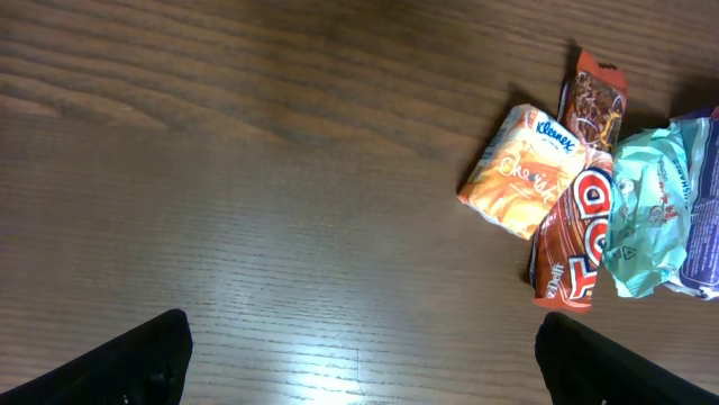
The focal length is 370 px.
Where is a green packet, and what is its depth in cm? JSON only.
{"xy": [649, 217], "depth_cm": 23.6}
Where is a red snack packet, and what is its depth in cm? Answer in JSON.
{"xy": [567, 241], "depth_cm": 24.8}
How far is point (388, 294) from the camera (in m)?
0.26
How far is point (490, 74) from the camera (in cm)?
24.9
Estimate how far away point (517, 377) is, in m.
0.28
